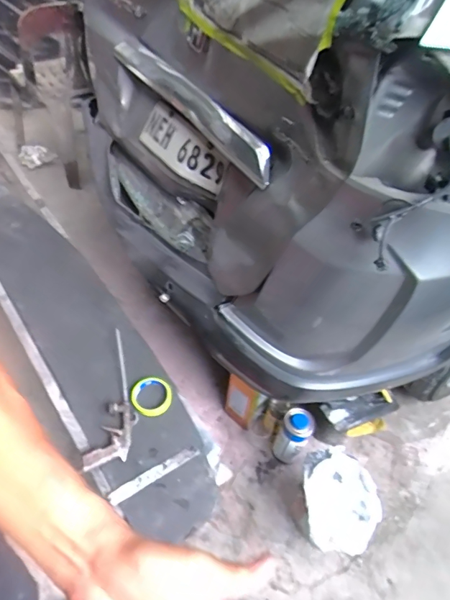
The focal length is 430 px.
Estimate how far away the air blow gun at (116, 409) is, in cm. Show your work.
Opposite edges: (119, 331), (83, 472)
Actual size ≈ 34.8 cm
Apparent size = √((119 - 83)² + (472 - 331)²) = 146 px
Distance from the camera = focal length × actual size / apparent size = 430 × 34.8 / 146 = 102.5 cm
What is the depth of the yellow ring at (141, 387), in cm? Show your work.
Opposite edges: (129, 397), (173, 397)
Actual size ≈ 10.4 cm
Apparent size = 173 - 129 = 44 px
Distance from the camera = focal length × actual size / apparent size = 430 × 10.4 / 44 = 101.6 cm
